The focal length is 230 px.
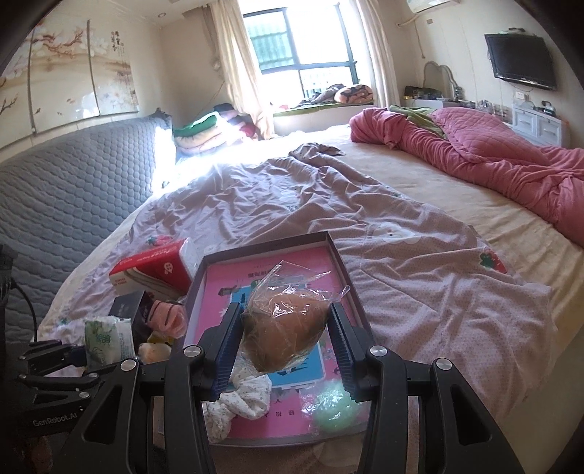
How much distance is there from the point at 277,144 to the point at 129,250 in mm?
1071

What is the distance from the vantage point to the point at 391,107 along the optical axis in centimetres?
93.0

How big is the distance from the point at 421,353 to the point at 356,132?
3.714 ft

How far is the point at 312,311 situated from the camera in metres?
0.111

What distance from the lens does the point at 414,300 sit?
251mm

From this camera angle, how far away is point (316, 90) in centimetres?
289.5

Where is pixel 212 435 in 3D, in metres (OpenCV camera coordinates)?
(-0.069, 0.169, 0.146)

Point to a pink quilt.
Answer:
(492, 160)

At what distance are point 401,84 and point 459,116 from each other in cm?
242.6

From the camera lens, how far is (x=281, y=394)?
19.6 cm

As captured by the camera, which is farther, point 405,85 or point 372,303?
point 405,85

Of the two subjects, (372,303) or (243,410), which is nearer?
(243,410)

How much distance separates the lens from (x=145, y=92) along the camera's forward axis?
1.430 metres

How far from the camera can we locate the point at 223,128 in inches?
68.09

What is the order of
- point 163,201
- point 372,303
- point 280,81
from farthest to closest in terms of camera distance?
1. point 280,81
2. point 163,201
3. point 372,303

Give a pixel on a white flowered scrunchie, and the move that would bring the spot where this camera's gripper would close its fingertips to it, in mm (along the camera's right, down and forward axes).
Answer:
(241,401), offset (-43, 100, 38)

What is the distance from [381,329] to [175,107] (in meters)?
2.946

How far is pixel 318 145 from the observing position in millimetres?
895

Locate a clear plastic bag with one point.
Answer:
(284, 324)

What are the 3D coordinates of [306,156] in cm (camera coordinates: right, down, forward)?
(6.7, -34.1, 77.9)
